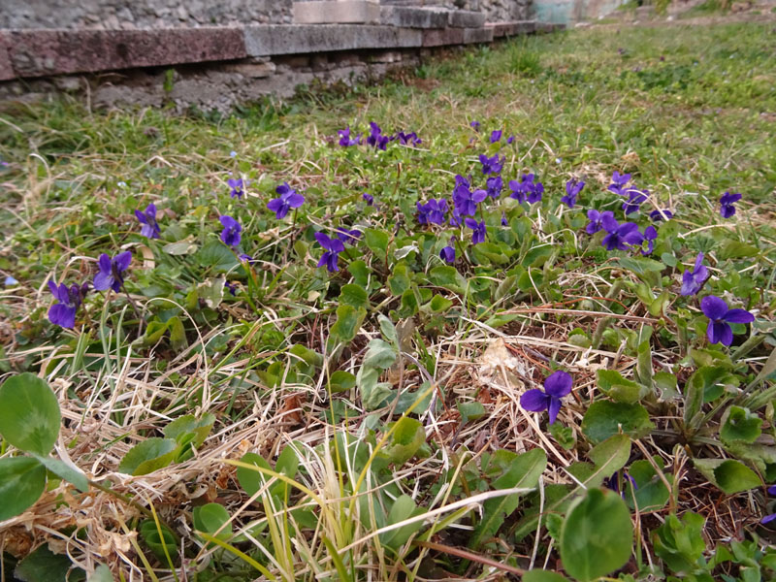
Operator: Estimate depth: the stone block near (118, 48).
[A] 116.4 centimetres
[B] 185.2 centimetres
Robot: A
